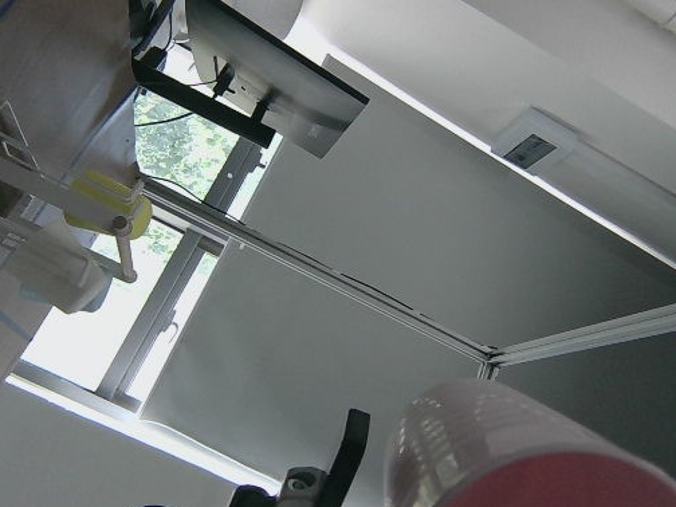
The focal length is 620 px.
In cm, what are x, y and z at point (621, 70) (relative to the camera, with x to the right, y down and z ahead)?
(104.8, -67.7, 227.0)

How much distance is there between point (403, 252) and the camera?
274.7 centimetres

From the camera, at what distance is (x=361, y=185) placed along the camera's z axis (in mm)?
2745

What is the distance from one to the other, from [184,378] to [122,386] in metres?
0.300

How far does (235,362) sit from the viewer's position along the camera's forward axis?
2462 millimetres

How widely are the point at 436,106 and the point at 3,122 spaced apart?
91.27 inches

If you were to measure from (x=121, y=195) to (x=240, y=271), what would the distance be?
73.63 inches

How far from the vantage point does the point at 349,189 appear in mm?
2730

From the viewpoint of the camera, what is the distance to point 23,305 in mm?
1041

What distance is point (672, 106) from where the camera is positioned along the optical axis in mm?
2295

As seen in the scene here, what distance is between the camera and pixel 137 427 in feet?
7.775

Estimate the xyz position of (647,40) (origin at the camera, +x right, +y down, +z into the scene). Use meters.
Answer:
(1.168, -0.803, 2.314)

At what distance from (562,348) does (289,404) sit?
59.24 inches

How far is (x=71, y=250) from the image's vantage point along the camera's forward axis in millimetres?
639

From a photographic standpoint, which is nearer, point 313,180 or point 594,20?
point 594,20

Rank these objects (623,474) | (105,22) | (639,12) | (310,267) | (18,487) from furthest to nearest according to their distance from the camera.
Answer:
(639,12) > (18,487) > (310,267) > (105,22) > (623,474)

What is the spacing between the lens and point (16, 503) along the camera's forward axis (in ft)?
7.122

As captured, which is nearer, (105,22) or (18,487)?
(105,22)

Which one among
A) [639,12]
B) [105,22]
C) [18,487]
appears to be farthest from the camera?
[639,12]

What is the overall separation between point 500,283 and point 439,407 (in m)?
2.698

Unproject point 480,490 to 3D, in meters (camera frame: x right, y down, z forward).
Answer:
(0.042, 0.070, 0.185)

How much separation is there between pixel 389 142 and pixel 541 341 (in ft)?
5.564

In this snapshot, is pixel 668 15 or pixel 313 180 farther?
pixel 313 180
